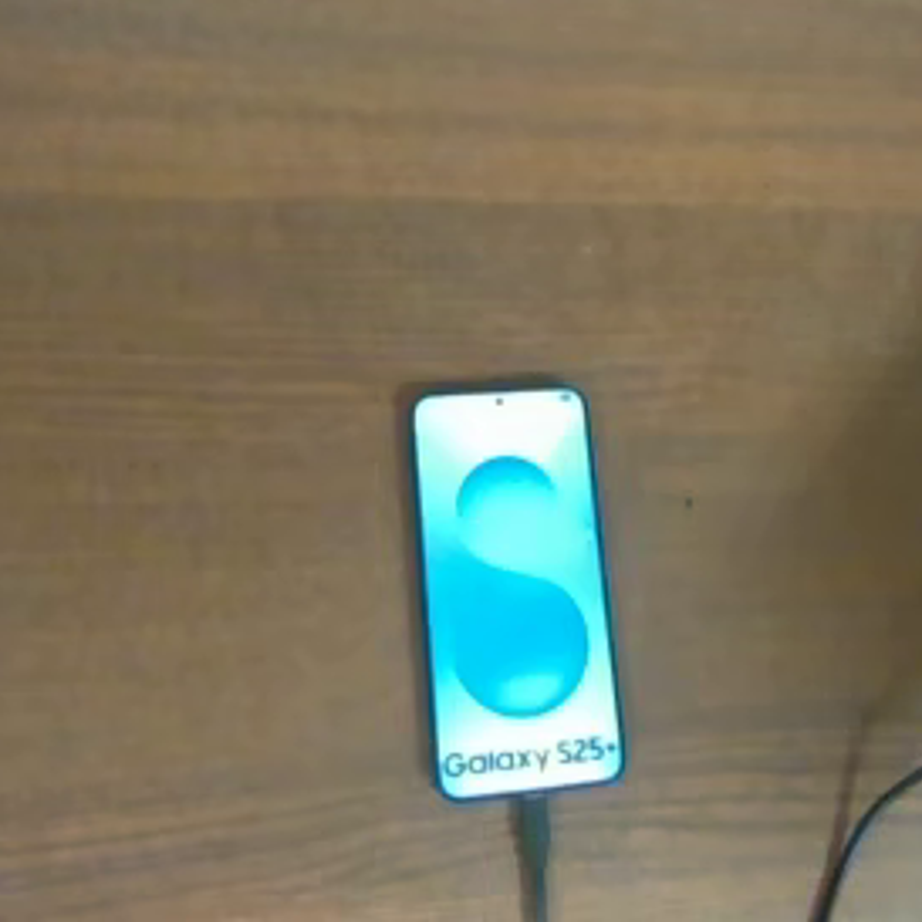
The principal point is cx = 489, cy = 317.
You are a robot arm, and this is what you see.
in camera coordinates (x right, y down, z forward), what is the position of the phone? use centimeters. (1.3, 11.0, 44.3)
